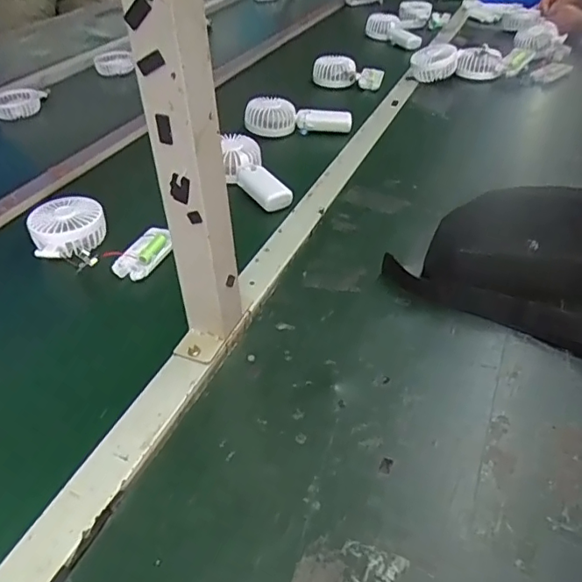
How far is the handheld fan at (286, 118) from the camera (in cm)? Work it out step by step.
Edge pixels: (244, 118), (352, 118)
Real size ~ 19.0 cm
Size in the image = 352 - 244 = 108 px
Focal length ~ 540 px
Depth = focal length * real size / size in the image = 540 * 19.0 / 108 = 95.0 cm
